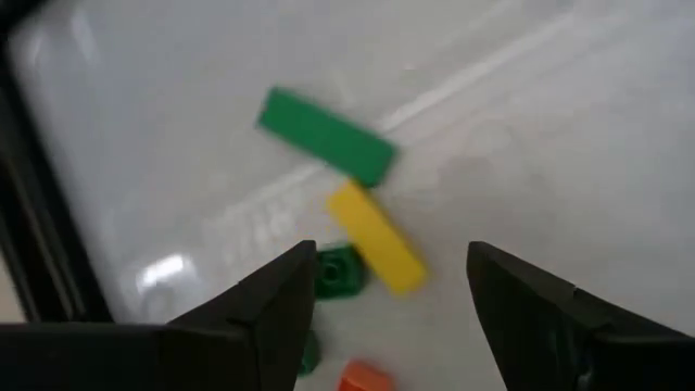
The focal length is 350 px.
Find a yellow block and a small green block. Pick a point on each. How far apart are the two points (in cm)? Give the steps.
Yellow block: at (374, 236), depth ≈ 21.6 cm
Small green block: at (338, 270), depth ≈ 21.9 cm
Difference across the image ≈ 3.1 cm
Depth difference = 21.9 − 21.6 = 0.3 cm
Total distance = √(difference across the image² + depth difference²) = √(3.1² + 0.3²) = 3.1 cm
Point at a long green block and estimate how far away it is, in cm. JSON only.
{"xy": [325, 137], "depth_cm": 22.1}
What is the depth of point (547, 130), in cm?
20.0
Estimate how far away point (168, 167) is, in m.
0.278
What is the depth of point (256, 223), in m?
0.258
